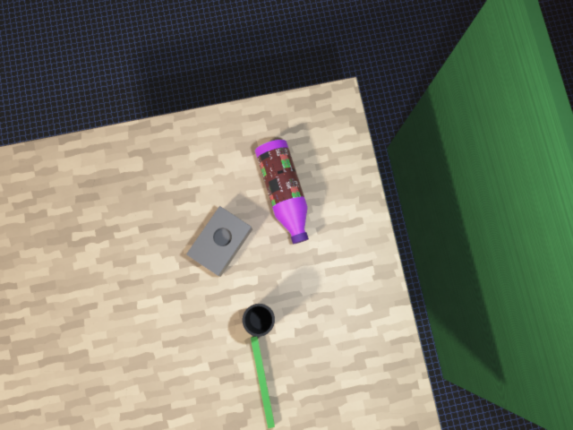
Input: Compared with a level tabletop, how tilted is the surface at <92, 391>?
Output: 0 deg
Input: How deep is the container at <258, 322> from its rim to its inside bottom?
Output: 86 millimeters
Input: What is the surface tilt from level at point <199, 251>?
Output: 0 deg
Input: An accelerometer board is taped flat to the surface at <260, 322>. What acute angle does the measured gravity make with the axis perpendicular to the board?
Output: 0 deg
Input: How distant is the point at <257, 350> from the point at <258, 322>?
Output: 50 millimeters
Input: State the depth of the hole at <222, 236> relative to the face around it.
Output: 17 millimeters
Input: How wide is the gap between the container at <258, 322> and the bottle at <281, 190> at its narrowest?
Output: 117 millimeters
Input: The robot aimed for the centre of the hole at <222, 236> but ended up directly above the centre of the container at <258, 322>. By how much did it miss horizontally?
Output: 157 millimeters
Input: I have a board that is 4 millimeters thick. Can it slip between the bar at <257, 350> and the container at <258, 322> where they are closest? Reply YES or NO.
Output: YES
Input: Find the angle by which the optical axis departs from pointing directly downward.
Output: 9 deg
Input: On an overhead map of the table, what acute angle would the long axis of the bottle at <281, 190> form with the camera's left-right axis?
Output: 73 deg
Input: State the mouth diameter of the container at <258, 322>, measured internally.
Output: 45 millimeters
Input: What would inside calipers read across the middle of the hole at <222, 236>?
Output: 33 millimeters
